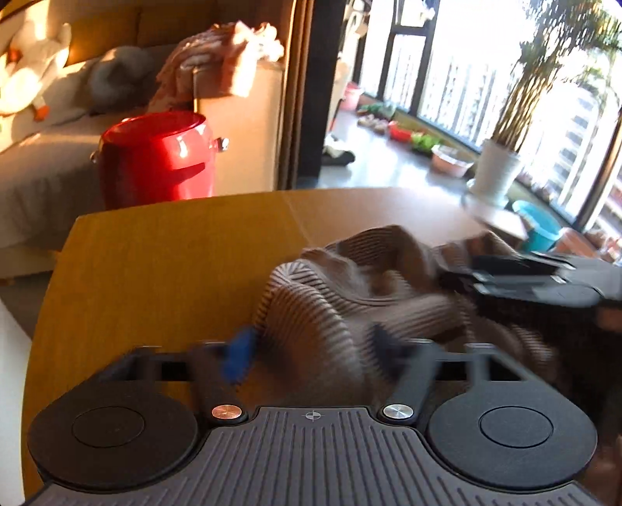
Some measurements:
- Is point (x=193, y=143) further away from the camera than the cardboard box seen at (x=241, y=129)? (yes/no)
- no
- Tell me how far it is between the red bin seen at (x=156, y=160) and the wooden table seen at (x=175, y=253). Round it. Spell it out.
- twenty-eight centimetres
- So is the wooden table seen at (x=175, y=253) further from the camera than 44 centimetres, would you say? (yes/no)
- no
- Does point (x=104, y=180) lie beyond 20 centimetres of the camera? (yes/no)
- yes
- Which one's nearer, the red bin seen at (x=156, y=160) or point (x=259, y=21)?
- the red bin seen at (x=156, y=160)
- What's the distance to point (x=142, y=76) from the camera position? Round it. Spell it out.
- eighty-seven centimetres
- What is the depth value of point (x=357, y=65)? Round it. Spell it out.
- three hundred forty-two centimetres
